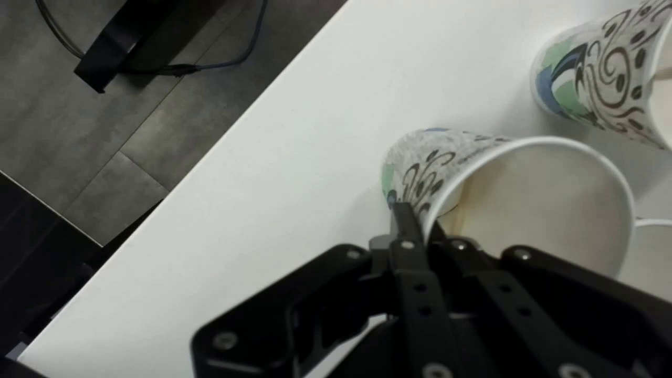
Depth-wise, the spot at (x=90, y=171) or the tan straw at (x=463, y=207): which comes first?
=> the tan straw at (x=463, y=207)
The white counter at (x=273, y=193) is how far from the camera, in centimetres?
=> approximately 27.8 centimetres
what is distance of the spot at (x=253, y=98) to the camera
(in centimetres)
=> approximately 108.8 centimetres
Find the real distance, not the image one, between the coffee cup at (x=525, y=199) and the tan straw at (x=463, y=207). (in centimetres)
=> approximately 5.1 centimetres
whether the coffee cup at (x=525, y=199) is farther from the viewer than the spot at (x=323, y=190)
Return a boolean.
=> false
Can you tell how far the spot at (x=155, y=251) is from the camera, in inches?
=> approximately 11.1 inches
